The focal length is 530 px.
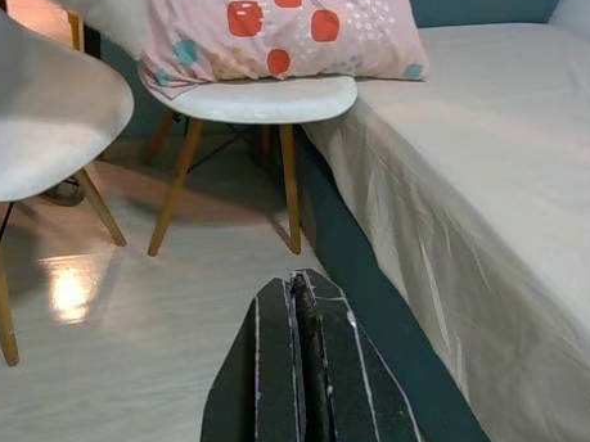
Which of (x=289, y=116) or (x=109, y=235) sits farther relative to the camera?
(x=109, y=235)

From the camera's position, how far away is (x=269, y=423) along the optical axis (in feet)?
0.225

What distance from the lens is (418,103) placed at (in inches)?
39.60

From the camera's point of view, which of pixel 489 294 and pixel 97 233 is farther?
pixel 97 233

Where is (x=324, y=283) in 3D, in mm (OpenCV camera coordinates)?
(5, 11, 93)

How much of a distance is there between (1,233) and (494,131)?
101.0 cm

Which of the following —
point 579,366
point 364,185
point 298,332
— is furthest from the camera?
point 364,185

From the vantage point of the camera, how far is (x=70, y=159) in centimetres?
77.3

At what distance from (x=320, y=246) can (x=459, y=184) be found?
0.442 m

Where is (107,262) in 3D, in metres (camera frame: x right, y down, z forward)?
(-0.404, 0.090, 1.108)

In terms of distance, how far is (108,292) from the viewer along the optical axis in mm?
1052

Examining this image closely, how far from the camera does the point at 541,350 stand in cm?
70.0

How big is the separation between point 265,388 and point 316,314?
0.016 meters

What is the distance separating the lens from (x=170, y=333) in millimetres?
1014

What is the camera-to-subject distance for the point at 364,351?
0.078 m

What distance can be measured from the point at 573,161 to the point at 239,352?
0.986 metres

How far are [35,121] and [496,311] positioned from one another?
748 millimetres

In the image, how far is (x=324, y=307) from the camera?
0.086 meters

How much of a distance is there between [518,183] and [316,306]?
2.798 feet

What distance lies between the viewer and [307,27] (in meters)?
0.943

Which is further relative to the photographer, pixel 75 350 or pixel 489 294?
pixel 75 350

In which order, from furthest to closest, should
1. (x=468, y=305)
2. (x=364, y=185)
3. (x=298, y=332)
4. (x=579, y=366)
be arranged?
(x=364, y=185) > (x=468, y=305) > (x=579, y=366) > (x=298, y=332)

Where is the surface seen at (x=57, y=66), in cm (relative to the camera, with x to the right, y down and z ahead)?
(-41.2, -26.8, 88.6)
